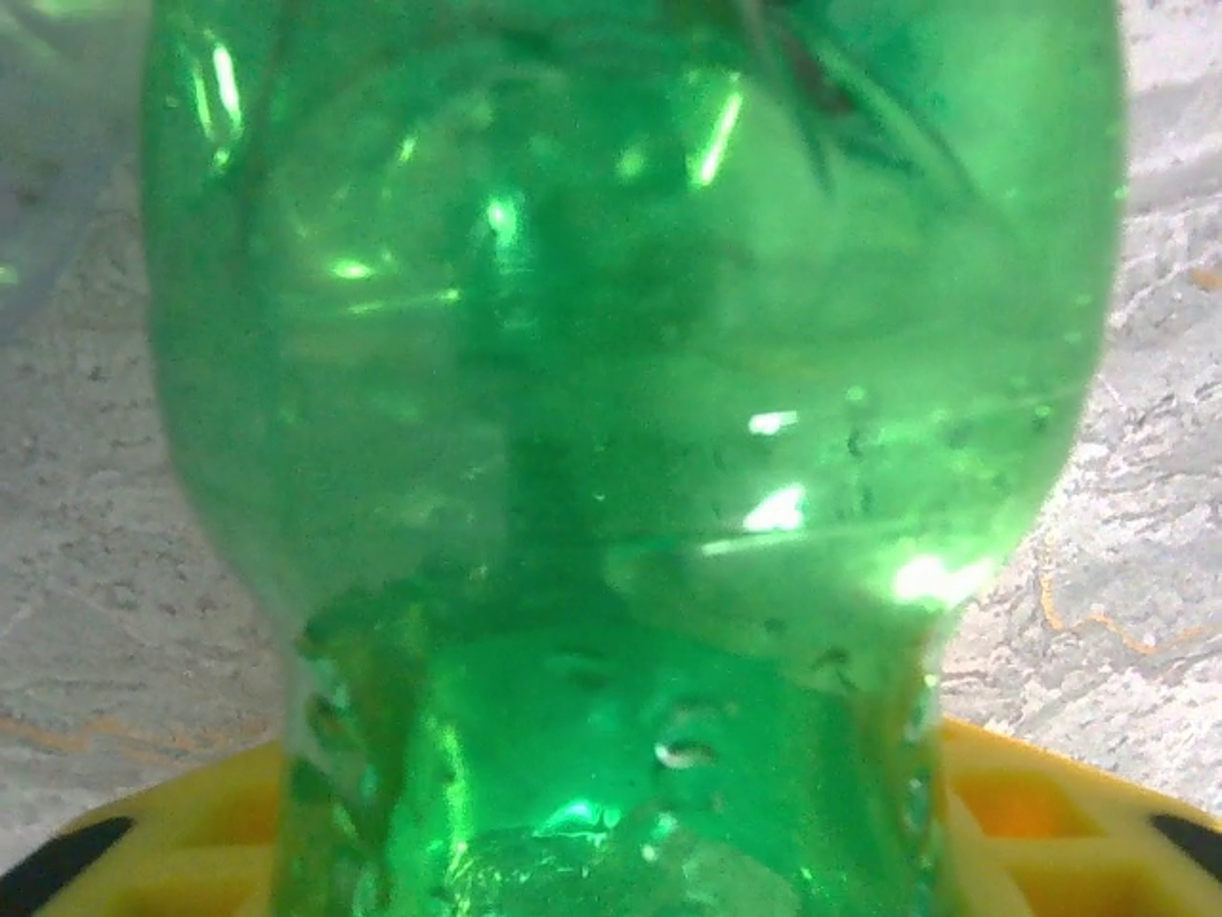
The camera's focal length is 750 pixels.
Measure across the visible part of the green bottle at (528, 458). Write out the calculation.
Physical size ~ 11.4 cm
Opposite edges: (174, 458), (1062, 458)
Size in the image = 1062 - 174 = 888 px
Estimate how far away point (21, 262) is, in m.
0.08
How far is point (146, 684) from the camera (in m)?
0.09
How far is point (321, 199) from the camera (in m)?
0.08
